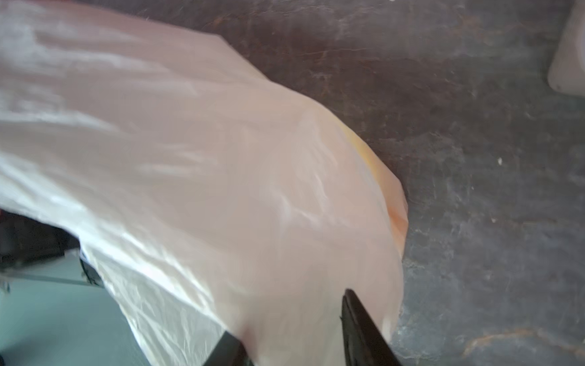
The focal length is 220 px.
Q: Need to know if the point at (x=236, y=339) is further from the camera than the point at (x=409, y=322).
A: no
Q: Need to know if the point at (x=241, y=18) is further from the camera than the point at (x=517, y=43).
A: yes
Q: Distance of the point at (x=494, y=139) from camera < 0.2m?
A: no
Q: 0.1m — is the point at (x=523, y=224) closer than that to the camera?
A: no
Q: How far back from the lens is the point at (x=416, y=185)?
A: 0.283m from the camera.
Q: how far the point at (x=241, y=18) from the point at (x=416, y=185)
A: 0.356m or so.
Q: In the actual world, the point at (x=523, y=224) is how far from the point at (x=494, y=139)?
A: Estimated: 0.095m.
